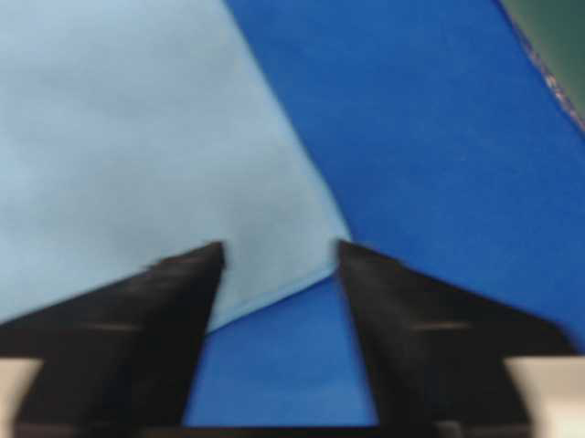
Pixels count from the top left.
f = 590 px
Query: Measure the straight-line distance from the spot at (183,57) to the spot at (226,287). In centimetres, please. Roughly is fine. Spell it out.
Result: fourteen centimetres
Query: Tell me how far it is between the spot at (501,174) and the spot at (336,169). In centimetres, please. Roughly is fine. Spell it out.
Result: nine centimetres
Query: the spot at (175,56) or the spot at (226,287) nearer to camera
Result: the spot at (226,287)
